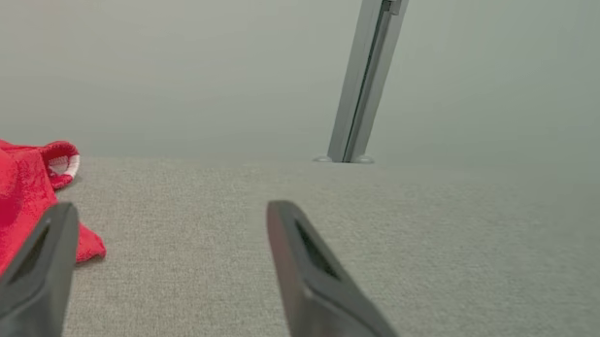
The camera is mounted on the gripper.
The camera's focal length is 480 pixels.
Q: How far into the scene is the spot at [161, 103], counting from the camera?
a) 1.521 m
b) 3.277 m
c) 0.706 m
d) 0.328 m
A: c
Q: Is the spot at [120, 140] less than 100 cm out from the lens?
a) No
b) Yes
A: b
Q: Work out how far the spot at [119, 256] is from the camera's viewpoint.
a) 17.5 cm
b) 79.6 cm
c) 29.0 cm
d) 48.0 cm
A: c
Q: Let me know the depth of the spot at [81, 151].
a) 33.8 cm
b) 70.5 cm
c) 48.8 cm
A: b
